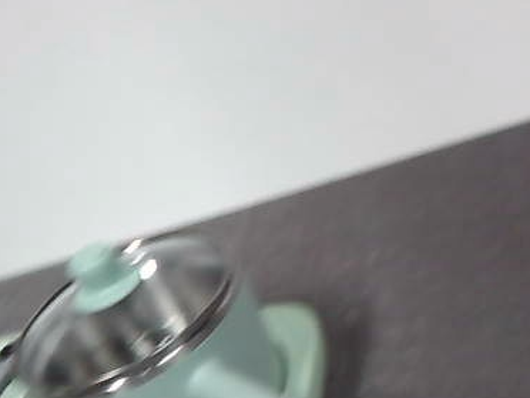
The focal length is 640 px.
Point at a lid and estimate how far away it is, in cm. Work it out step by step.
Pixel: (140, 301)
Edge pixels: (23, 378), (210, 246)
Span in pixels = sqrt((210 - 23)^2 + (378 - 246)^2) = 229 px
Actual span: about 14.4 cm
Depth = focal length * actual span / span in pixels = 640 * 14.4 / 229 = 40.2 cm
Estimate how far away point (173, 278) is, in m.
0.419
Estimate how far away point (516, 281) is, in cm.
49.4
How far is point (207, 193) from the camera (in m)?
0.814
